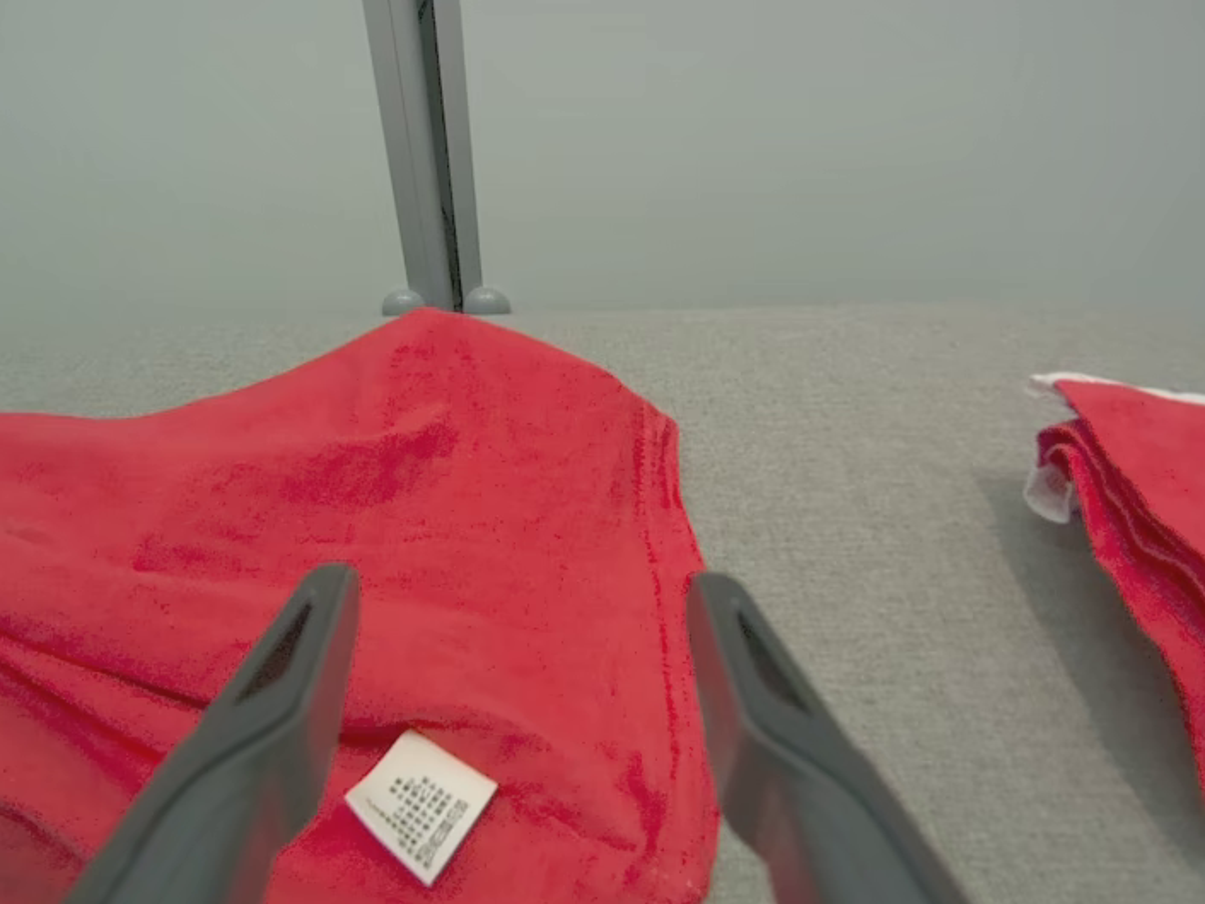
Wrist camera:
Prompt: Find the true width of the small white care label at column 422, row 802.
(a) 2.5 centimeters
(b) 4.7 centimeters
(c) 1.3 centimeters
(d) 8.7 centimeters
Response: (a)

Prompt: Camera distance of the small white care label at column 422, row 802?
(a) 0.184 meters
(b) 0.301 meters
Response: (a)

